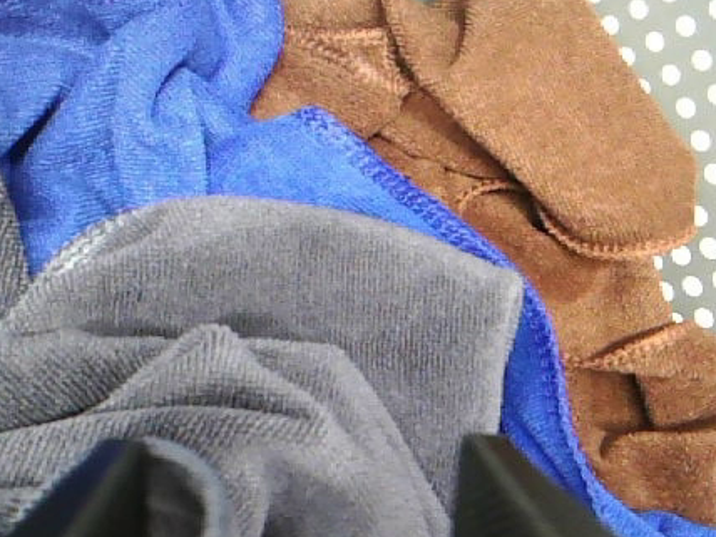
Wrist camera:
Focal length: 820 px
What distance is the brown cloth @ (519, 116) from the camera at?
23.5 cm
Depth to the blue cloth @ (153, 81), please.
19.4 cm
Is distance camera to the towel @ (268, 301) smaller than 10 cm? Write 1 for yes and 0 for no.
0
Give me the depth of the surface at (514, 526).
9.5 cm
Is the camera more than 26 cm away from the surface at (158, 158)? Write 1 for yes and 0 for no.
0
